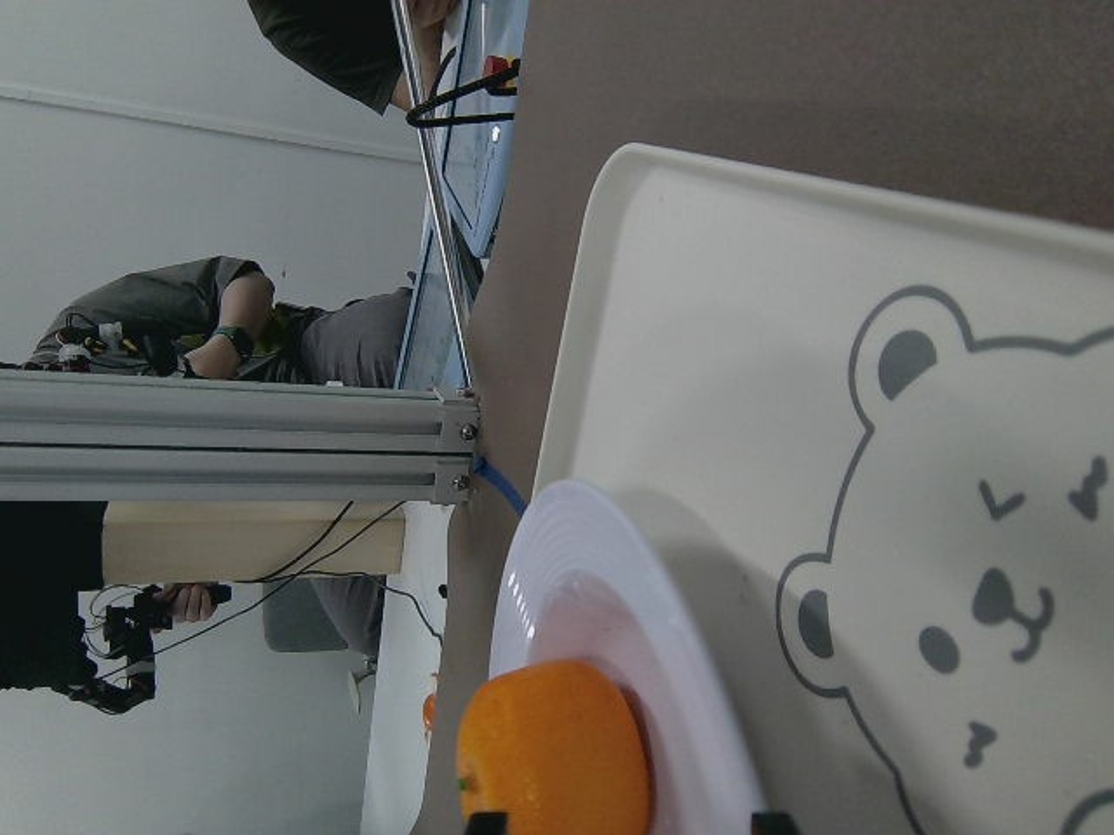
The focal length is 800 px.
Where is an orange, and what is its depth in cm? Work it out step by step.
Pixel: (528, 717)
Endpoints: (458, 748), (643, 748)
Apparent span = 643 - 458 = 185 px
True span ≈ 5.5 cm
Distance = focal length * true span / apparent span = 800 * 5.5 / 185 = 23.8 cm
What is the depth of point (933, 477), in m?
0.175
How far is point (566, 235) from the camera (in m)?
0.375
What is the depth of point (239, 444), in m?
0.437
